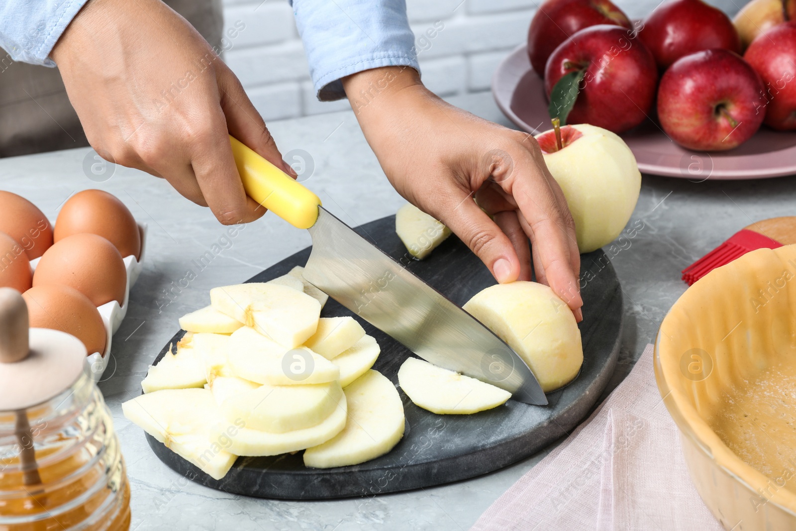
In the real scene, the knife @ (387, 286) and the white egg carton @ (113, 309) are separated by 175 mm, point to point.
As the crow flies, the red apple @ (606, 76) to the pile of sliced apple @ (270, 382) is 436 mm.
The maximum extent of the knife @ (387, 286) is roughly 249 mm.
Side to side, the width of the red apple @ (606, 76) is about 88 mm.
Of the red apple @ (606, 76) and the knife @ (387, 286), nearest the camera position is the knife.
Measured across, the knife @ (387, 286) comes to 39 mm.
